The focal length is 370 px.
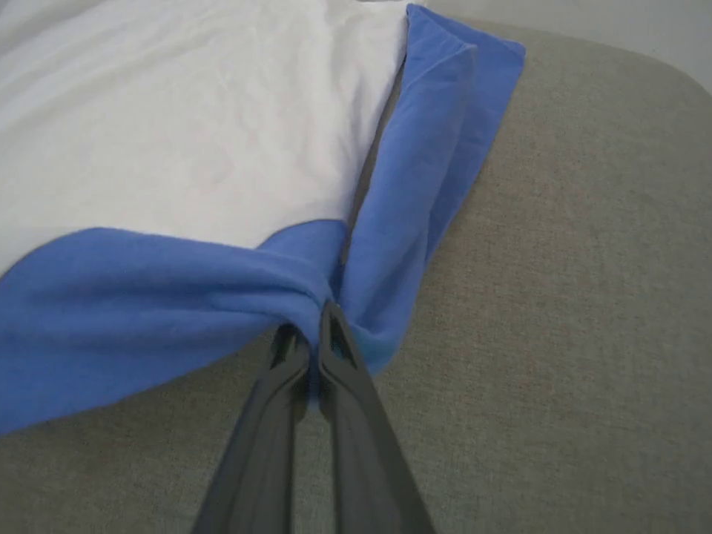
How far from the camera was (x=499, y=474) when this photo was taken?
0.529 ft

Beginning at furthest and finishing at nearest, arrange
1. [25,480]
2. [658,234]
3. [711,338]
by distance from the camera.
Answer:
[658,234]
[711,338]
[25,480]

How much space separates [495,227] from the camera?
0.234m

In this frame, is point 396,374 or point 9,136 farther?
point 9,136

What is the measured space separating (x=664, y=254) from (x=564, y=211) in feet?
0.207

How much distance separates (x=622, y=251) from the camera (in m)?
0.235

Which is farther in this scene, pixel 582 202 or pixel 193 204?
pixel 582 202

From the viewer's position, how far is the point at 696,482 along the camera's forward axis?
0.164 m

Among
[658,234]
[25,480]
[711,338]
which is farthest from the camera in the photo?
[658,234]

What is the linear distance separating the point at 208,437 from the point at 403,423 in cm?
9.2

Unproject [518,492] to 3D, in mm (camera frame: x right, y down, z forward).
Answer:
(71, 98, 158)

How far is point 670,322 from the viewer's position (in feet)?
0.688

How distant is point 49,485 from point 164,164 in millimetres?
183

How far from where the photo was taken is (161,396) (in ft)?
0.553

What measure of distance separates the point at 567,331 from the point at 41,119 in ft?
1.140

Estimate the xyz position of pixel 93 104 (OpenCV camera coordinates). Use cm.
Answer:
(-17.9, -11.1, 23.7)

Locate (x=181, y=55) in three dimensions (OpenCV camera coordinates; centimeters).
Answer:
(-12.7, -15.4, 26.3)

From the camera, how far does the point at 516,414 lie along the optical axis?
6.91 inches

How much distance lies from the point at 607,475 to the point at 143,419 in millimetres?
216

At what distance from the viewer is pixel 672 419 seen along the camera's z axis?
180 millimetres

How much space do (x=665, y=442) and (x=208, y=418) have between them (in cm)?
21.6

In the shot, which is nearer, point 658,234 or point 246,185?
point 246,185

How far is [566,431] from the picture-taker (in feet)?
0.567
